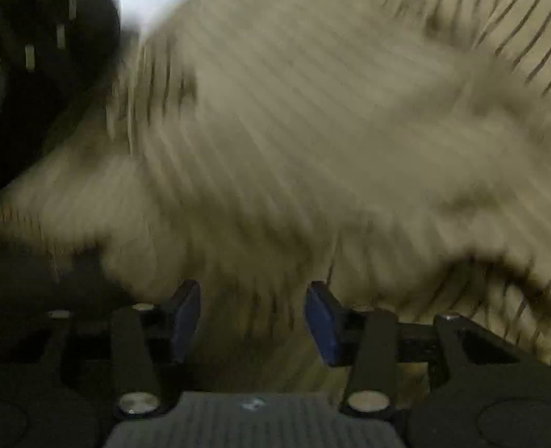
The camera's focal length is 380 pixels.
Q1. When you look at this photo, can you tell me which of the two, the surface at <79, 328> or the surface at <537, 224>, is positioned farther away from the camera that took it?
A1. the surface at <537, 224>

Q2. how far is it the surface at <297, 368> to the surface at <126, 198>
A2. 0.161m

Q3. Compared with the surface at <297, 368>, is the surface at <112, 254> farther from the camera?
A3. yep

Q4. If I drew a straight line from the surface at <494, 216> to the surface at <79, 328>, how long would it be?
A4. 0.187m

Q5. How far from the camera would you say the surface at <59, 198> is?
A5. 0.280m

